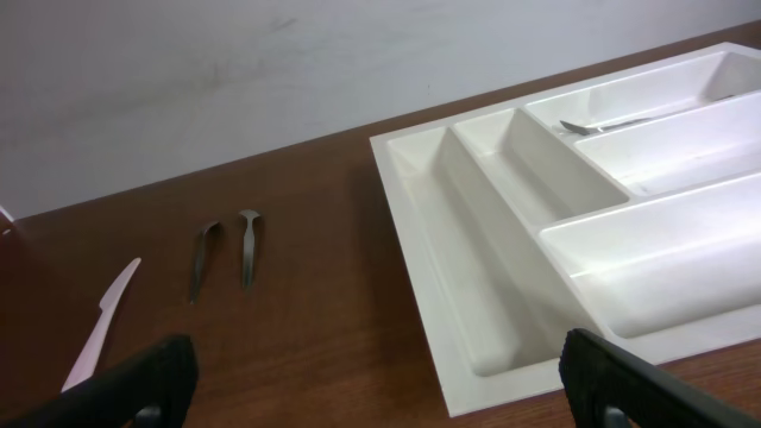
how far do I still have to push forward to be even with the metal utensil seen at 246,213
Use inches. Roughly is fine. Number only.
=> 14
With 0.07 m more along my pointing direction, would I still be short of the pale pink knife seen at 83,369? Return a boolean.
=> True
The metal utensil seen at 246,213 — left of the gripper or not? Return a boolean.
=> True
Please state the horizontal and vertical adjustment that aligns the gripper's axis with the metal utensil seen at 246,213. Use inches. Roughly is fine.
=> left by 7, down by 5
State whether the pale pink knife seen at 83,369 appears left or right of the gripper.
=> left
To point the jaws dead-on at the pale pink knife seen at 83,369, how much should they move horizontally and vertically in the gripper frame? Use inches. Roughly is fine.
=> left by 10, down by 8
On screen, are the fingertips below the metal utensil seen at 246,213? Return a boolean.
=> True
